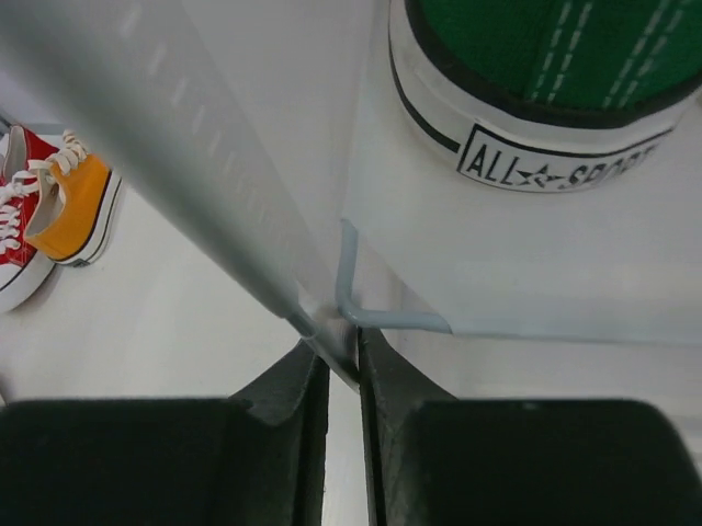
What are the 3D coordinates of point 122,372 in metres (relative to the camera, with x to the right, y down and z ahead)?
(-0.240, 0.114, 0.451)

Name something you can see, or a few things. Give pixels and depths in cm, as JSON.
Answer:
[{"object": "shoe cabinet", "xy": [219, 197], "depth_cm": 6.0}]

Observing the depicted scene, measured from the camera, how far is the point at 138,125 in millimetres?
48

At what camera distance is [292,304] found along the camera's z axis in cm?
8.2

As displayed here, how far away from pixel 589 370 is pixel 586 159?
27.6 centimetres

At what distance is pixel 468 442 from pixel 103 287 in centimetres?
56.4

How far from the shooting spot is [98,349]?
470mm

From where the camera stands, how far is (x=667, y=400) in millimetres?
298

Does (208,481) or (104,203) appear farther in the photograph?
(104,203)

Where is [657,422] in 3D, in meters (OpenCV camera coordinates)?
(0.024, 0.012, 0.033)

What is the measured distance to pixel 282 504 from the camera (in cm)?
6.3

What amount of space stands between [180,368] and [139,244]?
0.588 ft

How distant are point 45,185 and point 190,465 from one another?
2.002 ft

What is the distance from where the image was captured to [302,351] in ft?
0.35

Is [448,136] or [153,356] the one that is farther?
[153,356]

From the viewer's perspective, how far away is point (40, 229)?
497mm

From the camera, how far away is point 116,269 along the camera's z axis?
1.696 feet

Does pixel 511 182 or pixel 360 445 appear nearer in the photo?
pixel 511 182
